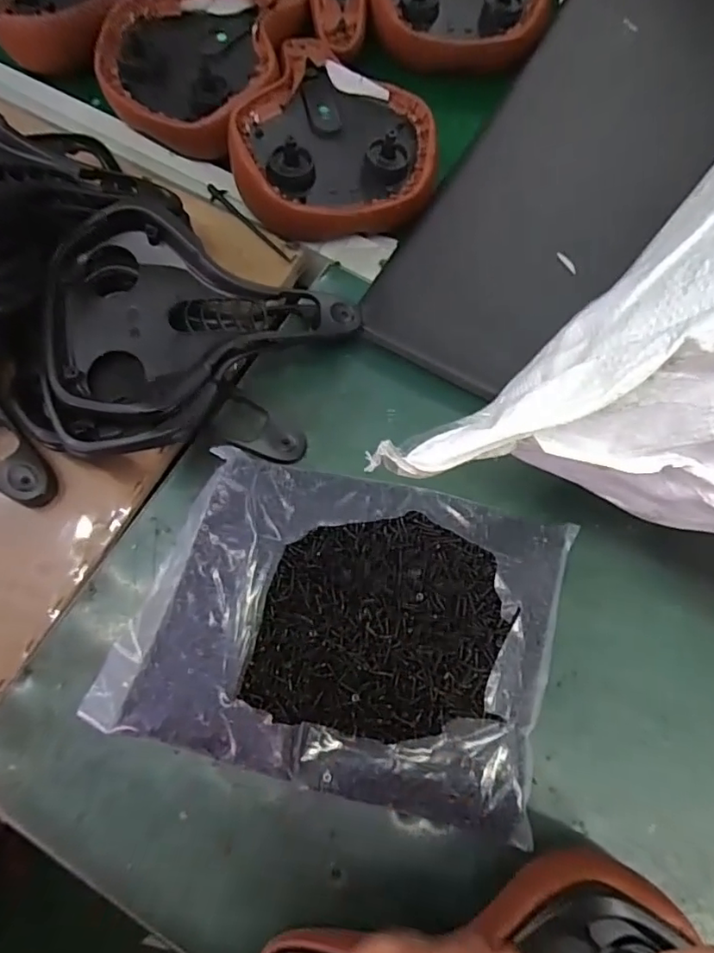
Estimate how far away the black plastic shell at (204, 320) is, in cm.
44.6
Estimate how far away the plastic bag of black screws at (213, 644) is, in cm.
39.6
